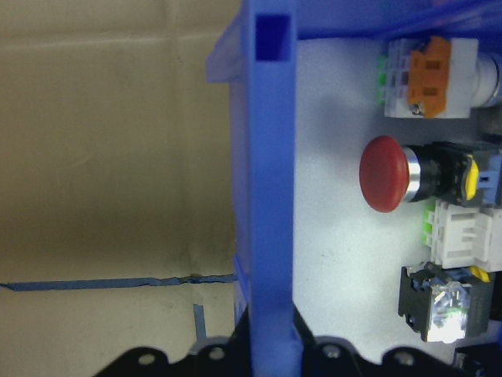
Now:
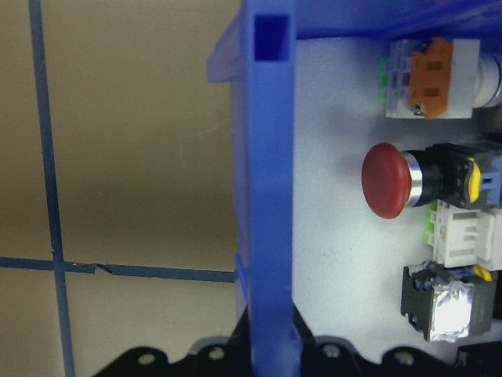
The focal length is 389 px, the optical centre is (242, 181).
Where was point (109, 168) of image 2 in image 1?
[0, 199]
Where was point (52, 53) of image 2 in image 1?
out of view
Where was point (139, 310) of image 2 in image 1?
[44, 321]
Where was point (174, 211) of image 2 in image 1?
[62, 231]
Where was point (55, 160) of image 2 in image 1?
out of view
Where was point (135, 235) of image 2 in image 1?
[31, 255]
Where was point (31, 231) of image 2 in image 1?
out of view
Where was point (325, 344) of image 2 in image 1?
on the gripper
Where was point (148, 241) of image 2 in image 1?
[43, 260]
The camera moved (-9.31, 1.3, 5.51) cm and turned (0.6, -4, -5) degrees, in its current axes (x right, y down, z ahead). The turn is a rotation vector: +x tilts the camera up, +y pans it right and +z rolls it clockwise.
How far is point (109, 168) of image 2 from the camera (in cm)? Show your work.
Same point in image 1: (0, 199)
Lens distortion: small
With the camera's turn undone = (0, 199) rotated by (-0.6, 4, 5) degrees = (35, 183)
Parallax in x = 35 − 109 = -74 px
Pixels from centre = 35 − 242 = -207 px
Depth = (focal length × move right − pixels from centre × move ahead) / parallax = (389 × (-9.31) − (-207) × 5.51) / (-74) = (-3621.59 − (-1140.57)) / (-74) = -2481.02 / (-74) = 33.5 cm
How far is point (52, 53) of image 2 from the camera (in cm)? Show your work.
Same point in image 1: out of view, so can't triangulate
Depth ≈ 31.4 cm
